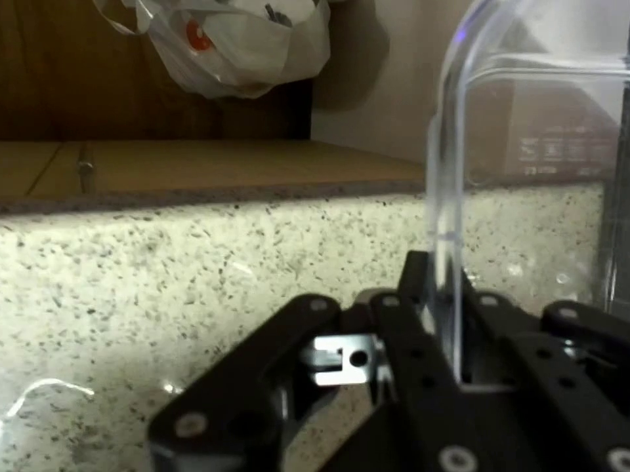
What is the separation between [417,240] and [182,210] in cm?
13.6

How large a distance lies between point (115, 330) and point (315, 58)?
1.795 ft

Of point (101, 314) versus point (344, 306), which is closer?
point (101, 314)

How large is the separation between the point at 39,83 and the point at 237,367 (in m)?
0.987

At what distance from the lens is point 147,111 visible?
98.5cm

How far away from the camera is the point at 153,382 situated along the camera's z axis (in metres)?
0.241

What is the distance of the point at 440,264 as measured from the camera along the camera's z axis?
0.482 feet

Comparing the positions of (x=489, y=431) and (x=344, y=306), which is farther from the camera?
(x=344, y=306)

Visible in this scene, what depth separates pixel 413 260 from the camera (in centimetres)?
15.6

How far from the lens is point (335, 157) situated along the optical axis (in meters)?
0.673

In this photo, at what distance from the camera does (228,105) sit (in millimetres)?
1042

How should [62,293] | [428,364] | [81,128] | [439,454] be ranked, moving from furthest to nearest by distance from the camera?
[81,128] > [62,293] > [428,364] > [439,454]

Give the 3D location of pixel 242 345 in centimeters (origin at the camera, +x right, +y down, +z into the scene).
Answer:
(-1.6, 2.5, 10.9)

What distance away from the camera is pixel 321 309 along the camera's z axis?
0.122 meters

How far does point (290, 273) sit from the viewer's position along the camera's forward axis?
256 mm

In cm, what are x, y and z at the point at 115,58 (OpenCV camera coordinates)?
(-37.9, -34.0, 94.2)

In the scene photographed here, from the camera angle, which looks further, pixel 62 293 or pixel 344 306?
pixel 344 306

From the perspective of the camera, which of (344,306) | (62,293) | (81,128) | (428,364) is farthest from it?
(81,128)

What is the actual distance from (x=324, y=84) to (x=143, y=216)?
786 millimetres

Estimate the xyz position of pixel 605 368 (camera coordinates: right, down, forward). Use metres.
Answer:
(0.069, 0.031, 0.110)

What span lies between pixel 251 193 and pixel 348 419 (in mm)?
148

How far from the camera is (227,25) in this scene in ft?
2.126

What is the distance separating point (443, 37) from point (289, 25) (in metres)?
0.200
